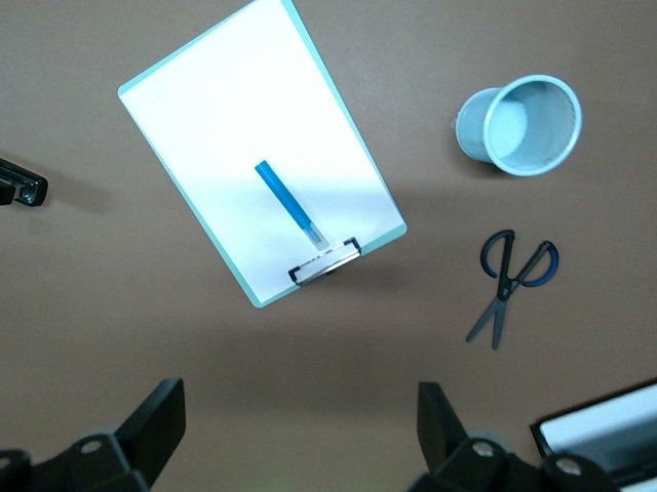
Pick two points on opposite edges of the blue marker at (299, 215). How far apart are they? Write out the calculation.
Physical size ≈ 12.7 cm
Edges: (260, 164), (324, 248)
Size in pixels = sqrt((324 - 260)^2 + (248 - 164)^2) = 106 px
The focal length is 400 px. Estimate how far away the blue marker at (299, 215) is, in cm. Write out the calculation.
Distance from the camera = focal length * physical size / size in pixels = 400 * 12.7 / 106 = 47.9 cm
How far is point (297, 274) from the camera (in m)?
0.503
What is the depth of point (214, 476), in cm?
60.1
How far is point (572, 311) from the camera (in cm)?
51.9
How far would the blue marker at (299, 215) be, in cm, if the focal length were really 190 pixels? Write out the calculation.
Distance from the camera = focal length * physical size / size in pixels = 190 * 12.7 / 106 = 22.8 cm
